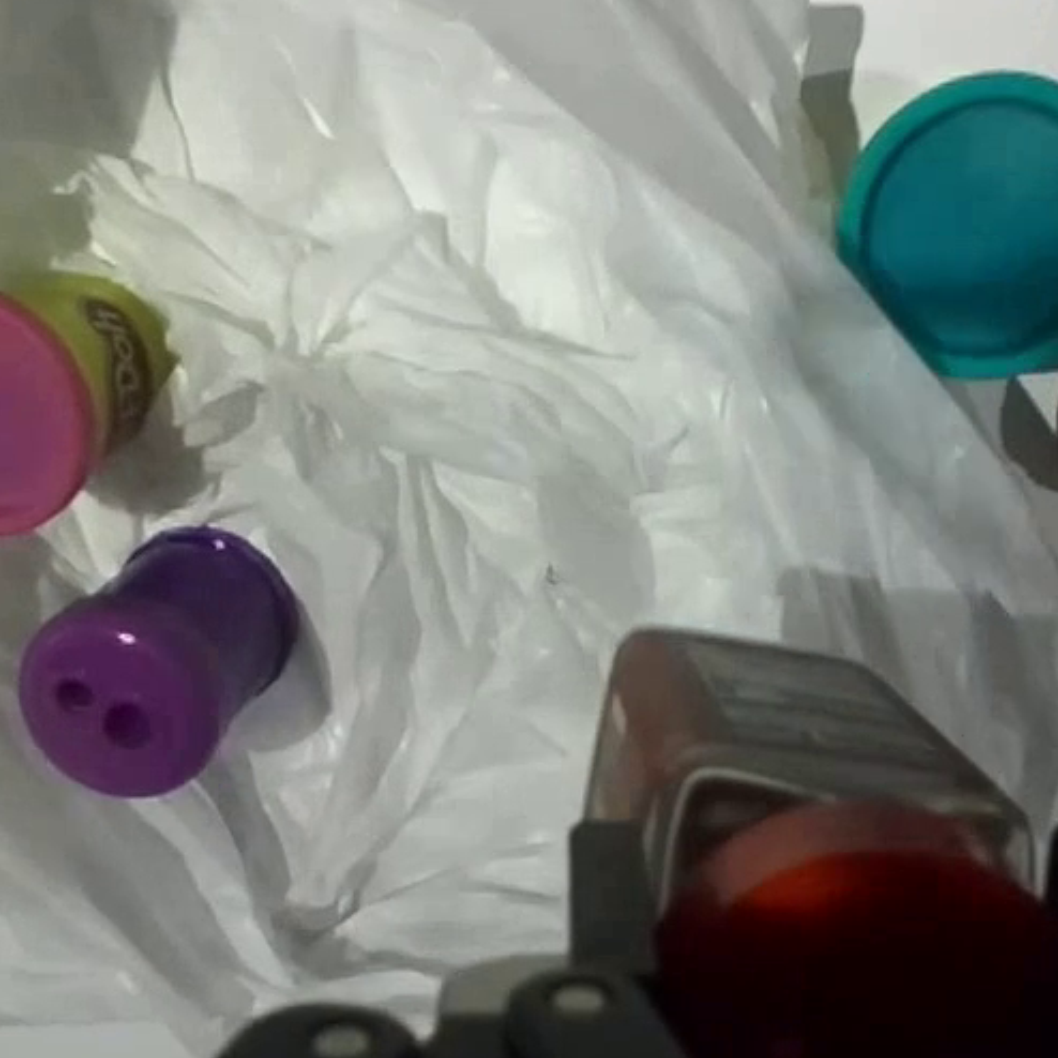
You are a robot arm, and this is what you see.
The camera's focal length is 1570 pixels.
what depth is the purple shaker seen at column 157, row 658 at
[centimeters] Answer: 32.6 centimeters
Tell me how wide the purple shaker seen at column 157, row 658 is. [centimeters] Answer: 3.9 centimeters
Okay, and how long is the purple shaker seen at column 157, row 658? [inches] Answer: 2.7 inches
